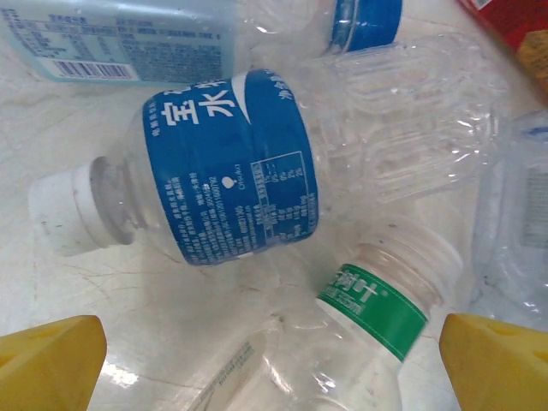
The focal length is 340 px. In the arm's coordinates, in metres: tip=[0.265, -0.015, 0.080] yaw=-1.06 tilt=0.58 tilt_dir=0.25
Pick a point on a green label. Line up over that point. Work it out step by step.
Green label: pixel (370, 301)
Spot straight below the gripper: (247, 296)
Error right in the image ≈ 0.041 m
Error up in the image ≈ 0.002 m
Image right, in the arm's axes = (cos(yaw), sin(yaw)) = (cos(-1.06), sin(-1.06)) = (0.489, -0.872)
Image up, in the arm's axes = (-sin(yaw), cos(yaw)) = (0.872, 0.489)
Move = error right × image right + error up × image up = 0.041 × (0.489, -0.872) + 0.002 × (0.872, 0.489) = (0.022, -0.035) m
New position = tip + move = (0.265, -0.015) + (0.022, -0.035) = (0.287, -0.050) m
Length of the move = √(0.022² + (-0.035)²) = 0.041 m
Lined up to begin with (within 0.02 m)? 0.041 ≥ 0.02, so no
